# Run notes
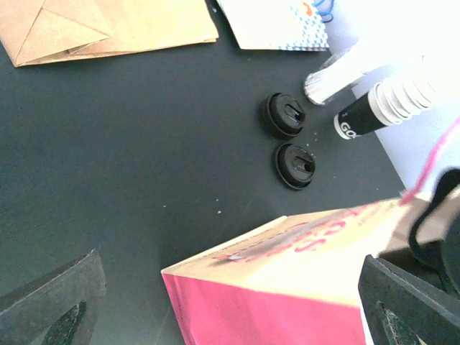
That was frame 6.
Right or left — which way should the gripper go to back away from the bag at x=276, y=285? left
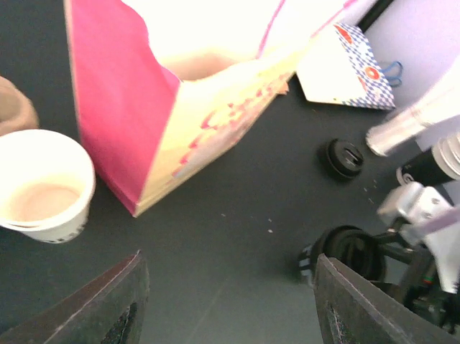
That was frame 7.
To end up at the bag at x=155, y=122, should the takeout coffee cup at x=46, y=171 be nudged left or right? right
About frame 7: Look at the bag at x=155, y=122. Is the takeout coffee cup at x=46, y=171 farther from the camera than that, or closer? farther
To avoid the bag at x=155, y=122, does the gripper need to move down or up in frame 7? down
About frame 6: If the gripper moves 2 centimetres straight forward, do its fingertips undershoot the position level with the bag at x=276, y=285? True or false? true
